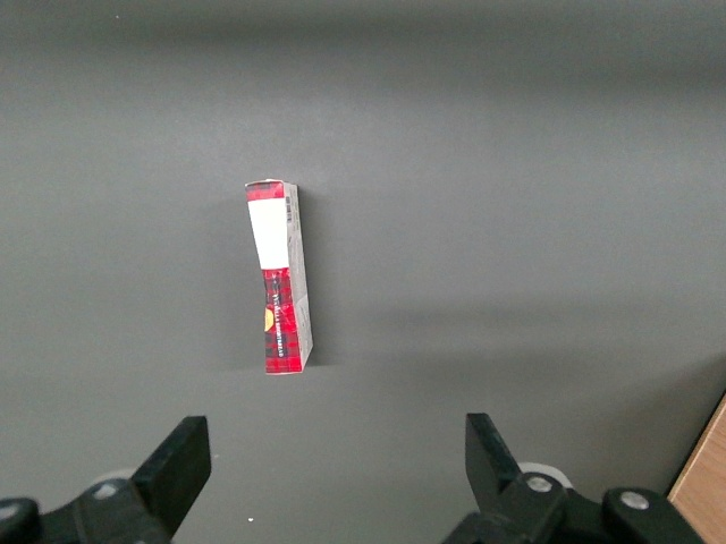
- What's the z-distance of the point at (619,381) from the camera? (Unit: cm) Use a full sentence.
- In this image, the depth of the point at (619,381) is roughly 56.0 cm.
- What's the z-distance of the point at (182,515) from the camera? (Unit: cm) Use a full sentence.
- In this image, the depth of the point at (182,515) is roughly 12.2 cm.
- What's the z-distance of the point at (150,331) from the camera? (Unit: cm) Use a full sentence.
- In this image, the depth of the point at (150,331) is roughly 54.7 cm.
- What's the z-distance of the point at (560,427) from the camera? (Unit: cm) Use a full sentence.
- In this image, the depth of the point at (560,427) is roughly 57.6 cm.
- What's the z-distance of the point at (293,448) from the camera? (Unit: cm) Use a full sentence.
- In this image, the depth of the point at (293,448) is roughly 58.1 cm.
- What's the z-distance of the point at (651,251) from the camera? (Unit: cm) Use a full sentence.
- In this image, the depth of the point at (651,251) is roughly 52.8 cm.
- In the actual world, the point at (293,448) is how far from the point at (619,381)? (Unit: cm) Use a full sentence.
- The vector from the point at (293,448) to the point at (619,381) has a length of 43.2 cm.
